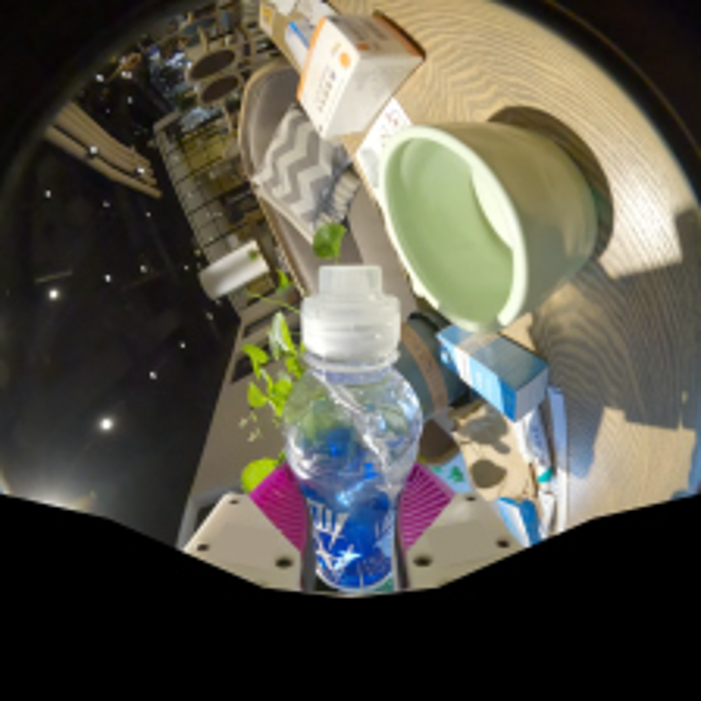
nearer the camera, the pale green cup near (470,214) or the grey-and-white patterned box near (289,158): pale green cup
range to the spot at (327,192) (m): 0.90
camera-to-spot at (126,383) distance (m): 2.04
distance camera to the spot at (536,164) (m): 0.07
